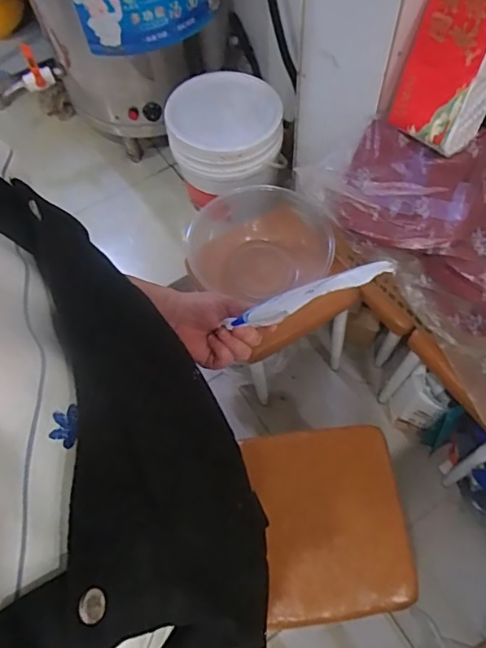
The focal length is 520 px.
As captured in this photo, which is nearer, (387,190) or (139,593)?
(139,593)

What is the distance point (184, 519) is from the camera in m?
0.299

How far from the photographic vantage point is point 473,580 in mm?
1274

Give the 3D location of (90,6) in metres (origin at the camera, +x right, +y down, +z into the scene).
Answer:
(-0.360, -0.755, 1.209)

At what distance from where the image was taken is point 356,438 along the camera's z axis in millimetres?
980

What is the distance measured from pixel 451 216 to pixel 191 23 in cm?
91.1

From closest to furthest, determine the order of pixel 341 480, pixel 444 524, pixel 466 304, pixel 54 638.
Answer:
pixel 54 638, pixel 466 304, pixel 341 480, pixel 444 524

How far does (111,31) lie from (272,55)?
20.35 inches

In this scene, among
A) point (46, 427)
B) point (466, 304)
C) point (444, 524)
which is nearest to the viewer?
point (46, 427)

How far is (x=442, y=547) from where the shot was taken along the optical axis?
133.1 centimetres

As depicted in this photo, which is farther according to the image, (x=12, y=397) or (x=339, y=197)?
(x=339, y=197)

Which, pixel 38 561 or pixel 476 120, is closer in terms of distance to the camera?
pixel 38 561

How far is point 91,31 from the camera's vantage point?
1272 millimetres

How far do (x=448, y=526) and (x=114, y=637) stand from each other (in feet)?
4.235

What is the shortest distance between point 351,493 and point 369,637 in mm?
516

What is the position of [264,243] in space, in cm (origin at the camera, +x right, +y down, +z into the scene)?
(5.1, -18.5, 116.6)

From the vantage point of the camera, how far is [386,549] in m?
0.899

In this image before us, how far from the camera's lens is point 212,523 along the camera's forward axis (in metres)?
0.316

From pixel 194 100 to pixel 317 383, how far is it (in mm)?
821

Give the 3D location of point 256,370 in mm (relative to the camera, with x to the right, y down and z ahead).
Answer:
(34, 104, 1213)

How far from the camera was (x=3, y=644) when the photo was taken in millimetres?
204

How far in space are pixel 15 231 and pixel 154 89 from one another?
1527 mm

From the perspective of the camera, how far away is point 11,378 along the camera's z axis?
236mm
